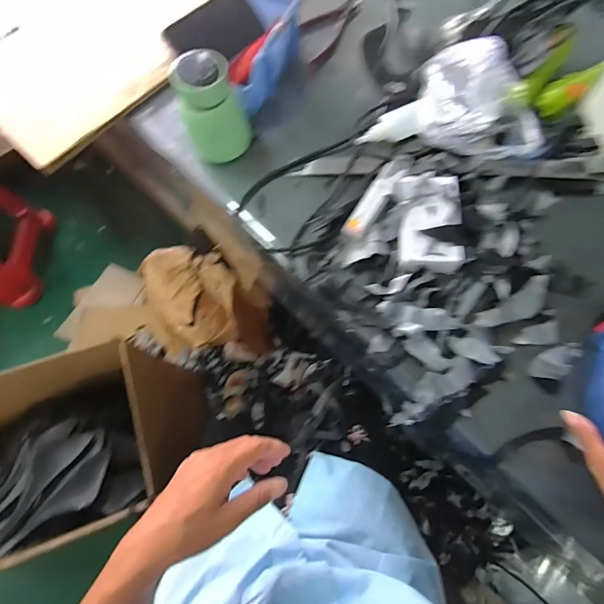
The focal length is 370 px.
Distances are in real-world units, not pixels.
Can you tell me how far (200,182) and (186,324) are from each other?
2.276ft

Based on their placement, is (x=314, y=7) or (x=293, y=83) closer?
(x=293, y=83)

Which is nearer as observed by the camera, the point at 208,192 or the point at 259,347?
the point at 208,192

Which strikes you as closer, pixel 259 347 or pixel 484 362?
pixel 484 362

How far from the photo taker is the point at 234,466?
308 mm

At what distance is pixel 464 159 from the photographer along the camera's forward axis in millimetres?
470

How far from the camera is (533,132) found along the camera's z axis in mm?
420

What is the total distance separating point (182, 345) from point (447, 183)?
106.0 cm

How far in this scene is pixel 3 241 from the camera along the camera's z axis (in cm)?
155.0

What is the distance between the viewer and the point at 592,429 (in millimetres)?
362

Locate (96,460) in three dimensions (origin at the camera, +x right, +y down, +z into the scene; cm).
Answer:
(-40.5, 31.3, 72.1)

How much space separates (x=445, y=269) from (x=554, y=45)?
0.362 m

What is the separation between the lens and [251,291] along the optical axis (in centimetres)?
102.4

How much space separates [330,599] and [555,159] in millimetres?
595

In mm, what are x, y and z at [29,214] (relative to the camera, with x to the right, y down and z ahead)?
(-1066, -340, 1430)

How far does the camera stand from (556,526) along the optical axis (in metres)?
0.397

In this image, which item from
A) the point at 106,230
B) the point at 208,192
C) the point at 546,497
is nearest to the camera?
the point at 546,497

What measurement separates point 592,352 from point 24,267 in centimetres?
168.4

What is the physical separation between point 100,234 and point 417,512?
1.575 meters

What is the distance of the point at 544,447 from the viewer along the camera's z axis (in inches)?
15.86

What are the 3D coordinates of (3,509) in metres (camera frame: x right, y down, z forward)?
(-0.571, 0.397, 0.700)

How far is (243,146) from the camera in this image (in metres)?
0.525

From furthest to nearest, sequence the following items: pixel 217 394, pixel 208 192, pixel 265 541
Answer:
pixel 217 394
pixel 208 192
pixel 265 541
